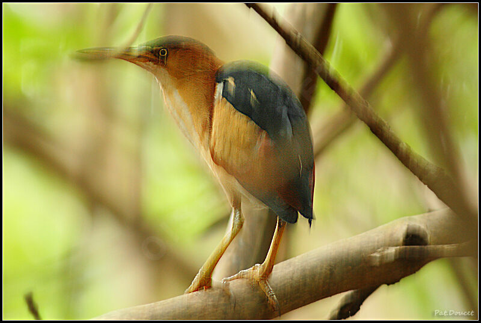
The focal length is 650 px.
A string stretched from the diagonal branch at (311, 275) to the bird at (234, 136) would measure 4.4 inches.
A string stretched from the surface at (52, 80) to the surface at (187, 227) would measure 5.8 inches.
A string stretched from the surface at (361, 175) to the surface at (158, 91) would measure 6.5 inches.
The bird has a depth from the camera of 17.6 inches.
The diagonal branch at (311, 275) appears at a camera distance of 18.2 inches.
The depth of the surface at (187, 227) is 19.2 inches.
